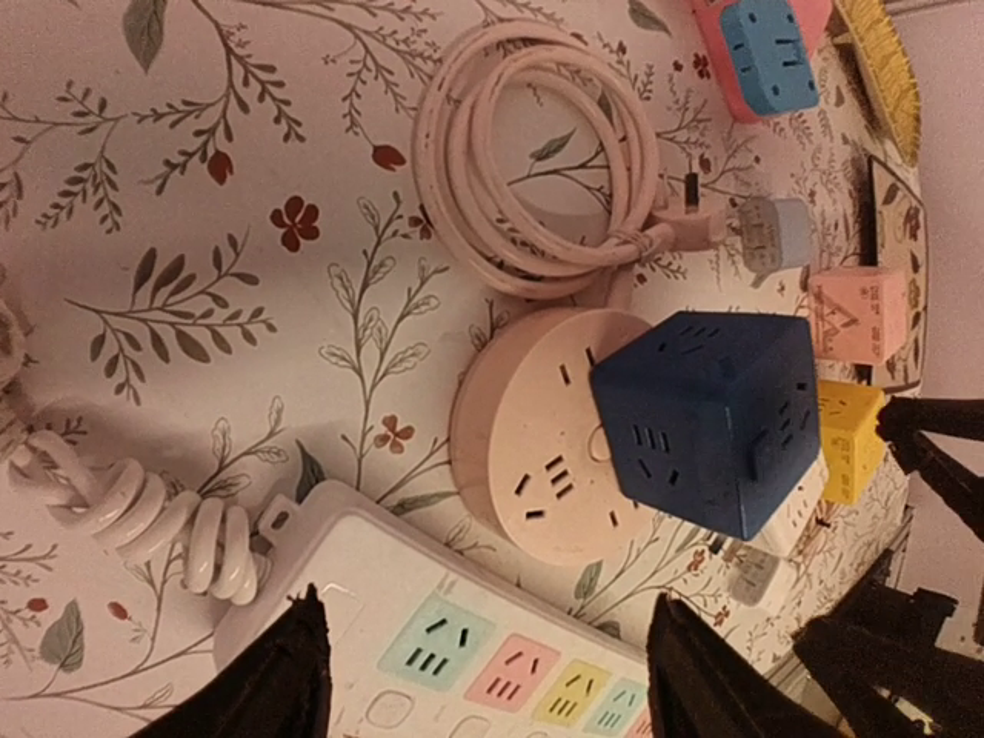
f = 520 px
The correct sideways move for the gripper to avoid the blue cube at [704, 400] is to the left.
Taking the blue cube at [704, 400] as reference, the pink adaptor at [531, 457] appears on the left side in the photo.
